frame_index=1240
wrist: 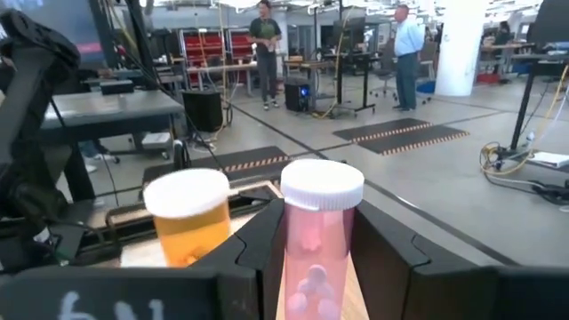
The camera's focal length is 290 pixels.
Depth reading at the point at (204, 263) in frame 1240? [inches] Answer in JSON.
{"answer_in": 2.4}
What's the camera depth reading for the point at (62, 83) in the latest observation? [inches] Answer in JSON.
{"answer_in": 18.2}
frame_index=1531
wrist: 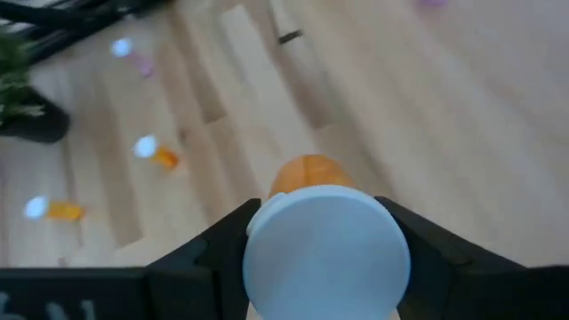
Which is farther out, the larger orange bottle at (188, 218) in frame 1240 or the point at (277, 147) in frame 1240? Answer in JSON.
{"answer": "point at (277, 147) in frame 1240"}
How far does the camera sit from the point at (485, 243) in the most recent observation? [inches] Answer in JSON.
{"answer_in": 7.2}
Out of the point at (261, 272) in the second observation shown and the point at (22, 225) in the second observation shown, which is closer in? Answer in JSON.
{"answer": "point at (261, 272) in the second observation shown"}
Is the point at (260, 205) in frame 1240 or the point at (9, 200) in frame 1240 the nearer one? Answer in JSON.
{"answer": "point at (9, 200) in frame 1240"}
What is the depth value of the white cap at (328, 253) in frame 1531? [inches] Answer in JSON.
{"answer_in": 3.0}
